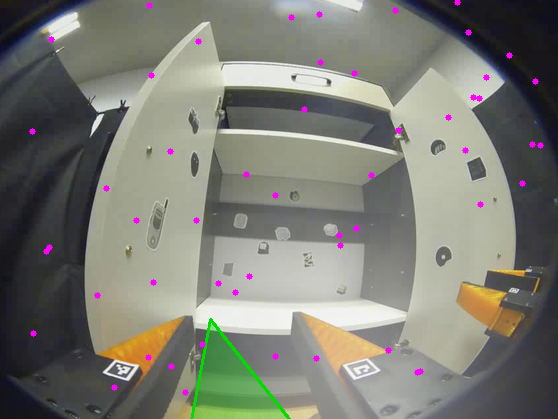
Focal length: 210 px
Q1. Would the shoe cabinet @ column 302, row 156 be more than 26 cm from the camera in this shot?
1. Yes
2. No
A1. 1

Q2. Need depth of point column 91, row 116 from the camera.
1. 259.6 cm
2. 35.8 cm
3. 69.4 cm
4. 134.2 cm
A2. 3

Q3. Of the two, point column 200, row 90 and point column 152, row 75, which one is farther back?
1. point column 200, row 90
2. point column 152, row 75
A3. 1

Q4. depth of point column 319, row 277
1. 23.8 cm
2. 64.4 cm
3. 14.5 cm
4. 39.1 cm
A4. 2

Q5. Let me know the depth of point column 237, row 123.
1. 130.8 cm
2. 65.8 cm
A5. 2

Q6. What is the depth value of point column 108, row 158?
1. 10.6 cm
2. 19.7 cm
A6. 1

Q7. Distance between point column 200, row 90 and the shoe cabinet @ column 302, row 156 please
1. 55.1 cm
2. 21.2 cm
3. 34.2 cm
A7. 3

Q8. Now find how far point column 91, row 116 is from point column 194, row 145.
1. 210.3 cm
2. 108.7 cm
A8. 2

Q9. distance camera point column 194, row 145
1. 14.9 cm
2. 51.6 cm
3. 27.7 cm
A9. 3

